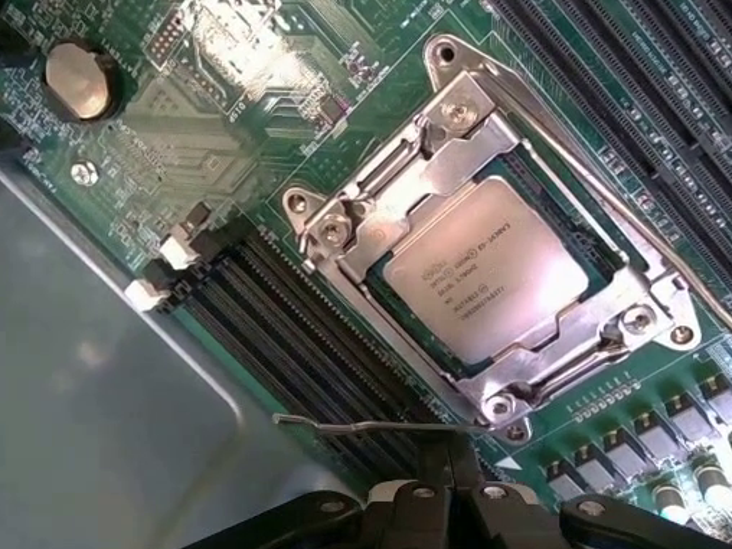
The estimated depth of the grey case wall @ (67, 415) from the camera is 14.9 centimetres.
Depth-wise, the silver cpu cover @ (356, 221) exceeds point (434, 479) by 3.2 centimetres.
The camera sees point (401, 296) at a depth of 15.4 centimetres.
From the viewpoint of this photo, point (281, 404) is 18.8 centimetres away.
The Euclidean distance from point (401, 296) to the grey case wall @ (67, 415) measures 9.2 centimetres.
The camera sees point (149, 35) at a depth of 15.6 centimetres.
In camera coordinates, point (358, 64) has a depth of 14.3 centimetres.
